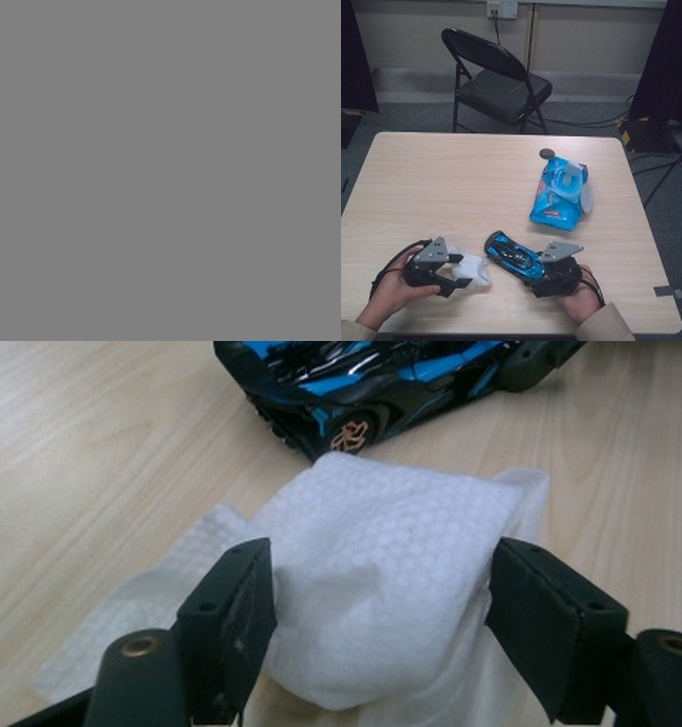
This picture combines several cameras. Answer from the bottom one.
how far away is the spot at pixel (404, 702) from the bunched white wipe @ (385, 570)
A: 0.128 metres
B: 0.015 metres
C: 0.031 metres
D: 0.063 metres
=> C
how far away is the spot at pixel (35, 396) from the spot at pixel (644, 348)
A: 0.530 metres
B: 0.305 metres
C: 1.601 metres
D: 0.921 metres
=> B
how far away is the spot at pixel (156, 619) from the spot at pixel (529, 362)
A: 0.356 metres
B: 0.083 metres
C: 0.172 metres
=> C
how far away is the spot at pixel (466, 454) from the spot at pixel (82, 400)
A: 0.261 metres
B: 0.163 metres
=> B
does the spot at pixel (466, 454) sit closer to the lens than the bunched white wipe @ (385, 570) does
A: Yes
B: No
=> B
